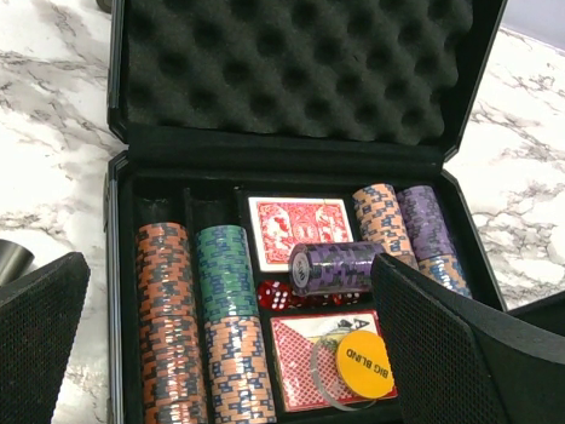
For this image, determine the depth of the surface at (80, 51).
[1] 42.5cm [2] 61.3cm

1

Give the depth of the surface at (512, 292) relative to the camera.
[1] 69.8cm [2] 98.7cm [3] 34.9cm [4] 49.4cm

4

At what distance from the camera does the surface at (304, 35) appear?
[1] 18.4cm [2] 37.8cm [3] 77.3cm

2

